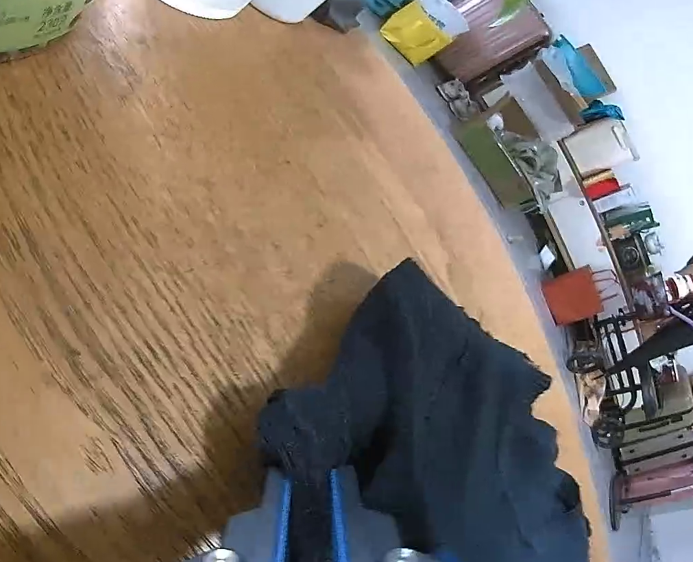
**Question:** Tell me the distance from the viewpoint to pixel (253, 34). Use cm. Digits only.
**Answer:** 22.2

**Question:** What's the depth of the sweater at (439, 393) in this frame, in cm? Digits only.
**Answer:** 19.2

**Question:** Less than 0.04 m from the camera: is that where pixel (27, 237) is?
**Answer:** No.

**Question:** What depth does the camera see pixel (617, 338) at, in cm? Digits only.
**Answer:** 175.0

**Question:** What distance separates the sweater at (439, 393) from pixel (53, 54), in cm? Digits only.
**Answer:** 22.5

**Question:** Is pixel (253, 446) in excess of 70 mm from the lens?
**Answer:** Yes.

